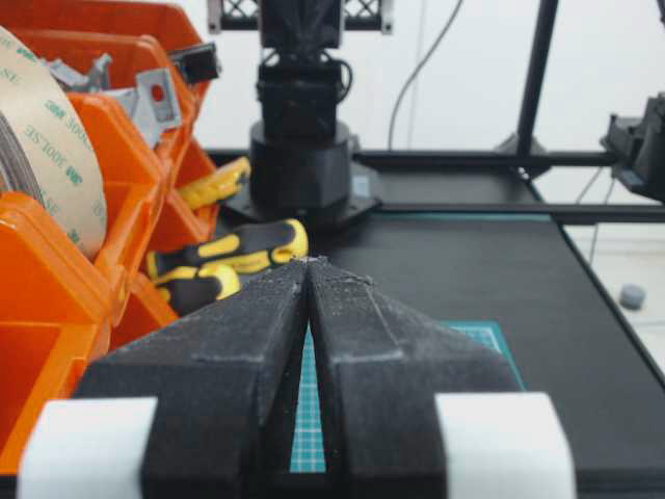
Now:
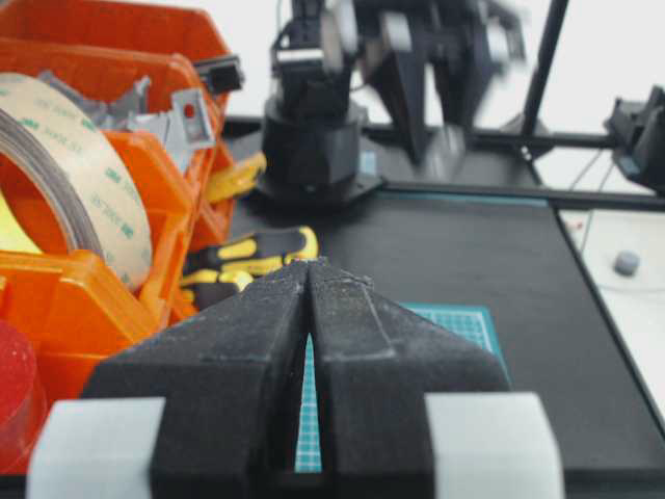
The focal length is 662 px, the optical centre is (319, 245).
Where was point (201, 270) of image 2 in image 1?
[177, 268]
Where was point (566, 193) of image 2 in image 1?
[571, 207]
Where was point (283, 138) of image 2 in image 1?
[268, 161]
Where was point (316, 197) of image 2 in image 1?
[308, 219]
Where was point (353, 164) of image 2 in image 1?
[345, 187]
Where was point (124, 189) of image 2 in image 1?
[69, 127]
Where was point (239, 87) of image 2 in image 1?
[217, 77]
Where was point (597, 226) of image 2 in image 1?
[599, 258]
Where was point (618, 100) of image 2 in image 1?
[613, 116]
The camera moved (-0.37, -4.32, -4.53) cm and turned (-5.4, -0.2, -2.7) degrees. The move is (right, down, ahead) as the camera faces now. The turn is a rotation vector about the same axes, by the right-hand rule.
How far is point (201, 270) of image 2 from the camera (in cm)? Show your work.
In image 1: (177, 268)
Lens distortion: small
Without the rotation = (177, 268) rotated by (5.4, 0.2, 2.7) degrees = (180, 199)
Shift in y = 199 - 270 = -71 px
Pixels from centre = 199 - 245 = -46 px
Depth = (focal length · move down - pixels from centre · move ahead) / shift = (662 · (-4.32) - (-46) · (-4.53)) / (-71) = (-2859.84 - 208.38) / (-71) = -3068.22 / (-71) = 43.2 cm
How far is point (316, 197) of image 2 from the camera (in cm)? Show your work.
In image 1: (308, 219)
Lens distortion: small
Without the rotation = (308, 219) rotated by (5.4, 0.2, 2.7) degrees = (313, 156)
Shift in y = 156 - 197 = -41 px
Pixels from centre = 156 - 245 = -89 px
Depth = (focal length · move down - pixels from centre · move ahead) / shift = (662 · (-4.32) - (-89) · (-4.53)) / (-41) = (-2859.84 - 403.17) / (-41) = -3263.01 / (-41) = 79.6 cm
